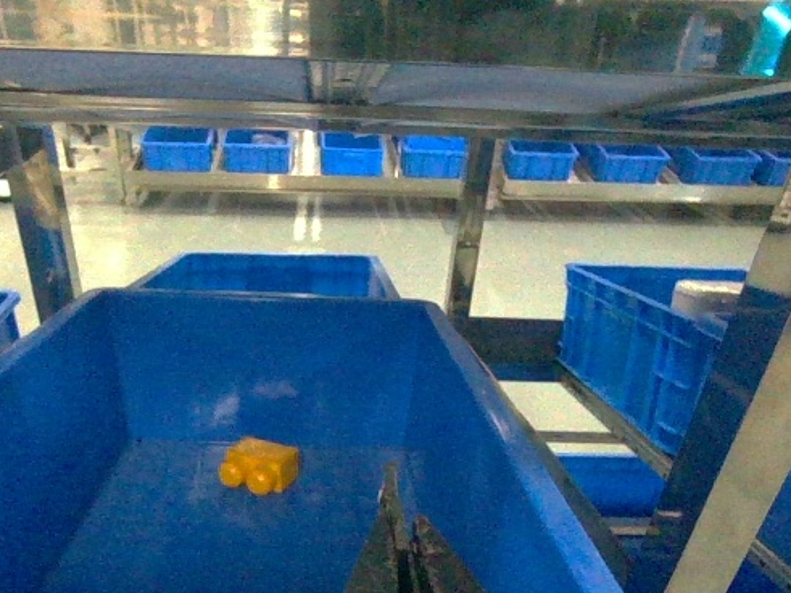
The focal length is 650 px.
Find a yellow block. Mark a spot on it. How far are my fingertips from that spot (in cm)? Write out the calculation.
Where the fingertips would meet: at (397, 539), depth ≈ 10.0 cm
Yellow block: at (258, 466), depth ≈ 62.3 cm
Forward = object depth - fingertip depth = 62.3 - 10.0 = 52.3 cm
Right of the fingertips ≈ -8.8 cm
Down from the fingertips ≈ 4.8 cm
Straight-line distance = √(forward² + right² + down²) = √(52.3² + (-8.8)² + 4.8²) = 53.3 cm
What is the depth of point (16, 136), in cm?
92.5
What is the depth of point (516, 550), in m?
0.338
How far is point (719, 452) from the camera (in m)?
0.339
